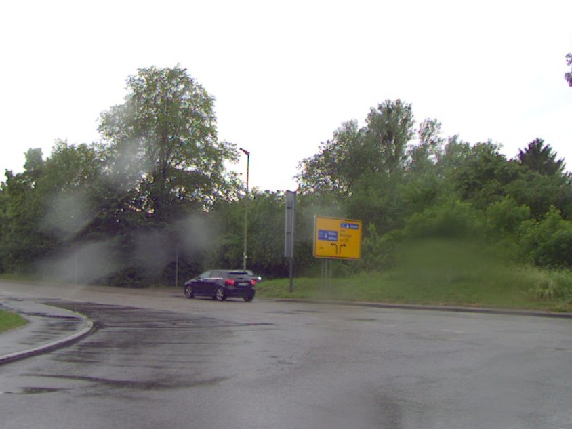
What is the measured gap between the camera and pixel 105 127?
163 feet

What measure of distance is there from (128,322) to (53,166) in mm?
17055

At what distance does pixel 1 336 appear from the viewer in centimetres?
1095

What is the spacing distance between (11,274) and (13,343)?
50.5 m

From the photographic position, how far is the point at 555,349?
12.7 metres

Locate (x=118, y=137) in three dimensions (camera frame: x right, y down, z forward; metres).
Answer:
(-13.10, -5.85, 50.97)

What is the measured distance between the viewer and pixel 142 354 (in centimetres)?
1022

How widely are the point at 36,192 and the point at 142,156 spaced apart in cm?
1617

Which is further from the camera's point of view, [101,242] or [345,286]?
[101,242]

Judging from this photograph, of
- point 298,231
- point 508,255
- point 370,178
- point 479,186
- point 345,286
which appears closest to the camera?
point 345,286

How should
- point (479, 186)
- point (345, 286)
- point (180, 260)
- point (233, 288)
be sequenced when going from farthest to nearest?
1. point (479, 186)
2. point (180, 260)
3. point (345, 286)
4. point (233, 288)

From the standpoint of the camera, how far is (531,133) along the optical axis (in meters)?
82.9

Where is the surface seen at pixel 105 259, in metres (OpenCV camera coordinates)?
(-13.30, 3.16, 47.64)

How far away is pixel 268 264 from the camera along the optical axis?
67353 mm

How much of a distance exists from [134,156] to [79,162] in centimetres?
492

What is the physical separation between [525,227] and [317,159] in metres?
32.3

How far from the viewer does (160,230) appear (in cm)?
4625

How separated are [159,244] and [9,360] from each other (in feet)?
129

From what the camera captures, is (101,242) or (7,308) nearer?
(7,308)

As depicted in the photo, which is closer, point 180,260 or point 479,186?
point 180,260

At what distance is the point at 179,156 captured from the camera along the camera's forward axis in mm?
45641

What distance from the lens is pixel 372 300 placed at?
29.1 meters

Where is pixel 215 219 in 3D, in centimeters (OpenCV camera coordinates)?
(-616, 41, 5665)
